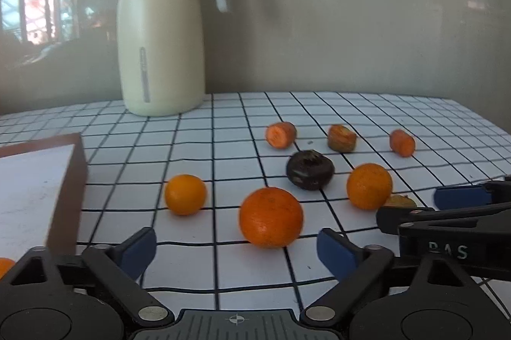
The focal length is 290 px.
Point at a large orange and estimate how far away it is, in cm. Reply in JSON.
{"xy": [270, 218], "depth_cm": 17.0}
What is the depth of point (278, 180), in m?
0.261
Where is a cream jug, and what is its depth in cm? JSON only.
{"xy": [161, 26], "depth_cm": 34.5}
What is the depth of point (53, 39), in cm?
45.1
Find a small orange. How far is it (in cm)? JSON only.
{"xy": [186, 194], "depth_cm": 20.7}
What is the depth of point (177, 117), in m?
0.405
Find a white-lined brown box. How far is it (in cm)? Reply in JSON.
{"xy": [73, 189], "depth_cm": 20.3}
